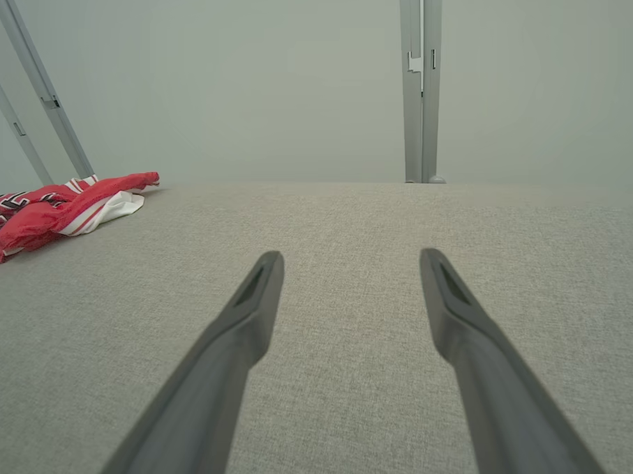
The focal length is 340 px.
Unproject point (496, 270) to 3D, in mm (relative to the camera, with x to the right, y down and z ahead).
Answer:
(148, 27, 274)

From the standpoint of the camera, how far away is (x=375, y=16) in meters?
0.64

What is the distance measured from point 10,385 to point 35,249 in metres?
0.25

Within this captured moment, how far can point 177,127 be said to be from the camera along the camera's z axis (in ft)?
3.05

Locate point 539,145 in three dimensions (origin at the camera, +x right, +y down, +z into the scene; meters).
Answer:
(0.448, -0.184, 0.655)

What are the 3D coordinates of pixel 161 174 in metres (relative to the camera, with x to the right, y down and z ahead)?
(-0.454, -0.184, 1.038)

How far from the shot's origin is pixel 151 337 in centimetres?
28.2

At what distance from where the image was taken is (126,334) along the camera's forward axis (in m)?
0.29

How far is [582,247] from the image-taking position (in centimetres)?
28.4

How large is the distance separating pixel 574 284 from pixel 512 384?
245 mm

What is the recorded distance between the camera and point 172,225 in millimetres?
446

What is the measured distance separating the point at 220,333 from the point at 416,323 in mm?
192

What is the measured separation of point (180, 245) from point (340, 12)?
555 mm

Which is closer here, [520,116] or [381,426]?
[381,426]

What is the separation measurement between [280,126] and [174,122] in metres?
0.30

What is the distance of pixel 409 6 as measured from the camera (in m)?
0.61

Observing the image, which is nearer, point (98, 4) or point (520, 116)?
point (520, 116)

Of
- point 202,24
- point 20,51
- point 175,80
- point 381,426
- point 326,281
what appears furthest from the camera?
point 20,51

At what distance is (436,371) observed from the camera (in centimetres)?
21.1

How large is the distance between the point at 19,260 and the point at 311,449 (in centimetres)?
45.6

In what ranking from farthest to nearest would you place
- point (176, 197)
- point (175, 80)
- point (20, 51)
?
point (20, 51) → point (175, 80) → point (176, 197)

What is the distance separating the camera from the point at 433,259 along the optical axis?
0.321 ft

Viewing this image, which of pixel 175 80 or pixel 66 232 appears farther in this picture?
pixel 175 80
